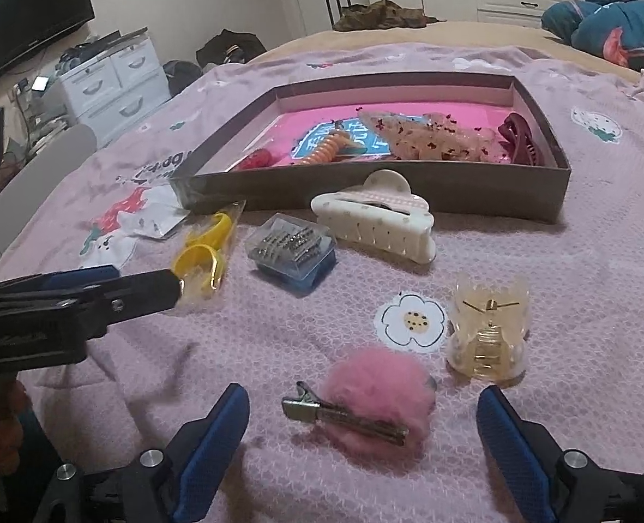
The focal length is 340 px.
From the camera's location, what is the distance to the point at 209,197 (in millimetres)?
258

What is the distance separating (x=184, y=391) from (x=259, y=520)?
2.93 inches

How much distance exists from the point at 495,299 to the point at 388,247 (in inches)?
2.95

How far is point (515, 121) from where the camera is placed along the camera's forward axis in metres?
0.23

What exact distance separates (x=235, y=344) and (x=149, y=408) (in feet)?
0.19

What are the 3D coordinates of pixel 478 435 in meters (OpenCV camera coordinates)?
(0.055, 0.062, 0.099)

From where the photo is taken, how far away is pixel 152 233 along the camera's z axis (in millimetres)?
258

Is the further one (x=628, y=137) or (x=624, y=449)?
(x=628, y=137)

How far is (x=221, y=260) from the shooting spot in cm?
20.1

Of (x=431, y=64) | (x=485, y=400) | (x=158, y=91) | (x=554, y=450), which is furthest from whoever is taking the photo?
(x=158, y=91)

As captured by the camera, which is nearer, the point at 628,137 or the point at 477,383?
the point at 477,383

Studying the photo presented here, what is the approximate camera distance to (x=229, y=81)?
647 millimetres

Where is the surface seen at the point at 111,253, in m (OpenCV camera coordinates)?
(-0.194, -0.013, 0.263)

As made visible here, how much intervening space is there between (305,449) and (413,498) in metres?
0.05

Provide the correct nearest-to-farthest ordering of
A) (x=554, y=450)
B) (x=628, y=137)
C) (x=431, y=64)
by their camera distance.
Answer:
(x=554, y=450), (x=628, y=137), (x=431, y=64)

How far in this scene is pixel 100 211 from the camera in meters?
0.36

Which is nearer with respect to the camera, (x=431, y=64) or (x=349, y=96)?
(x=349, y=96)

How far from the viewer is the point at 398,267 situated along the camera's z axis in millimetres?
177

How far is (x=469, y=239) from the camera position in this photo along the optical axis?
0.18 metres

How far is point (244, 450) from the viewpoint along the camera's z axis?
118mm

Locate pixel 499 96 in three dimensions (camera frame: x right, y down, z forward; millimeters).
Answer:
(193, -197, 311)

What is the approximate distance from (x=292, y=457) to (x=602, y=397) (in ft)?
0.42

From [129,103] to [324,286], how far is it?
1606 millimetres
